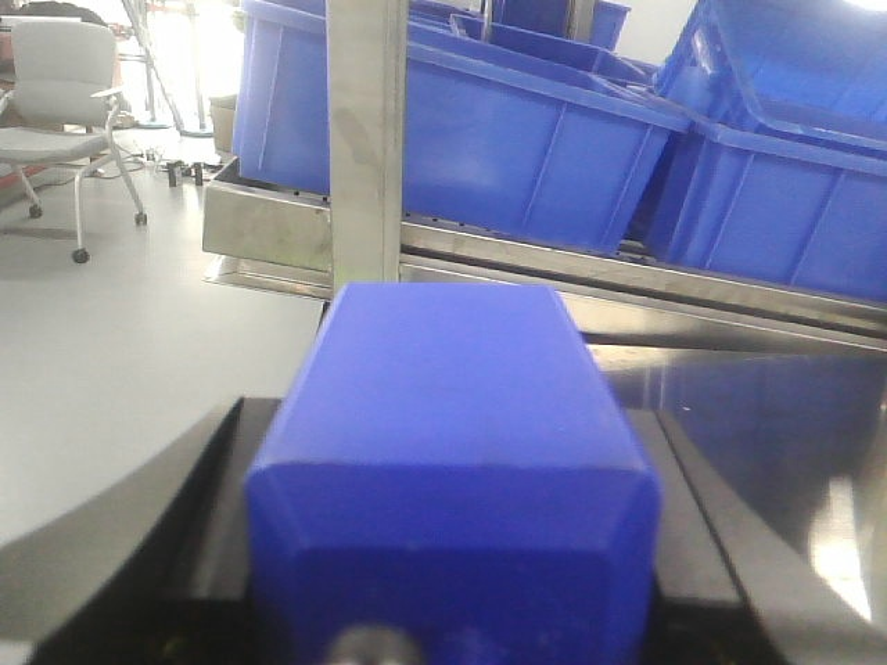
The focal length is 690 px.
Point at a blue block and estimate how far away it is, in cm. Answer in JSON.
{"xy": [451, 459], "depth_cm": 7.2}
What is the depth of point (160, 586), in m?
0.075
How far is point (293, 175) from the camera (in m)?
0.687
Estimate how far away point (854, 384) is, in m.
0.644
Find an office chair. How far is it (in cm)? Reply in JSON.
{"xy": [56, 83], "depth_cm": 268.6}
